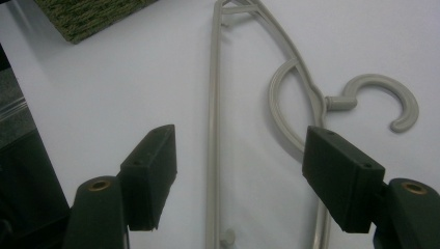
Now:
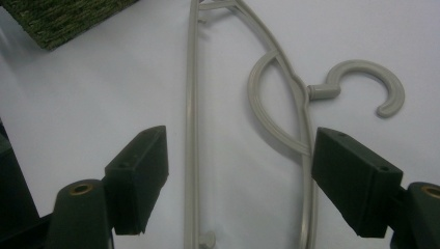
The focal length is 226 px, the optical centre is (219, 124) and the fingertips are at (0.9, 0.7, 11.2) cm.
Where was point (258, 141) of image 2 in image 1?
[277, 147]
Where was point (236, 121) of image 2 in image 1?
[255, 127]
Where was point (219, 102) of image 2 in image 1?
[240, 106]
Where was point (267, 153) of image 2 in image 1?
[284, 159]
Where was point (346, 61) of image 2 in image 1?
[363, 75]
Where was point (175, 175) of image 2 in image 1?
[197, 176]
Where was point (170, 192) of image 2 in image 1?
[192, 192]
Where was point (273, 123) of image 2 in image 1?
[291, 131]
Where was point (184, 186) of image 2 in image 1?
[205, 186]
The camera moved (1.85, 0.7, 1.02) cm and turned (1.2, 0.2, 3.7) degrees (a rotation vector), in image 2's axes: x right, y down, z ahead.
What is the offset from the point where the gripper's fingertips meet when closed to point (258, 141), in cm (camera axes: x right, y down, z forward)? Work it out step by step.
Match in image 1: (277, 147)
Lens distortion: small
Without the rotation = (277, 147) rotated by (-1.2, -0.2, -3.7) degrees = (278, 148)
Shift in x = 278 − 258 = 20 px
Pixels from centre = 278 − 219 = 59 px
Depth = (focal length × move right − pixels from centre × move ahead) ÷ shift = (226 × 1.85 − 59 × 1.02) ÷ 20 = (418.1 − 60.18) ÷ 20 = 357.92 ÷ 20 = 17.9 cm
Right of the camera = (x − centre x) × depth ÷ focal length = (258 − 219) × 17.9 ÷ 226 = 3.1 cm
Down from the camera = (y − centre y) × depth ÷ focal length = (141 − 124) × 17.9 ÷ 226 = 1.3 cm
From the fingertips = (right, down, depth) − fingertips = (3.1, 1.3, 17.9) − (0.9, 0.7, 11.2) = (2.2, 0.6, 6.7) cm
Between the fingers? no
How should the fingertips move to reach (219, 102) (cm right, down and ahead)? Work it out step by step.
Match in image 1: (240, 106)
Lens distortion: small
Without the rotation = (240, 106) rotated by (-1.2, -0.2, -3.7) degrees = (238, 109)
Shift in x = 238 − 219 = 19 px
Pixels from centre = 238 − 219 = 19 px
Depth = (focal length × move right − pixels from centre × move ahead) ÷ shift = (226 × 1.85 − 19 × 1.02) ÷ 19 = (418.1 − 19.38) ÷ 19 = 398.72 ÷ 19 = 21.0 cm
Right of the camera = (x − centre x) × depth ÷ focal length = (219 − 219) × 21.0 ÷ 226 = 0.0 cm
Down from the camera = (y − centre y) × depth ÷ focal length = (102 − 124) × 21.0 ÷ 226 = -2.0 cm
From the fingertips = (right, down, depth) − fingertips = (0.0, -2.0, 21.0) − (0.9, 0.7, 11.2) = (-0.9, -2.7, 9.8) cm
Between the fingers? no
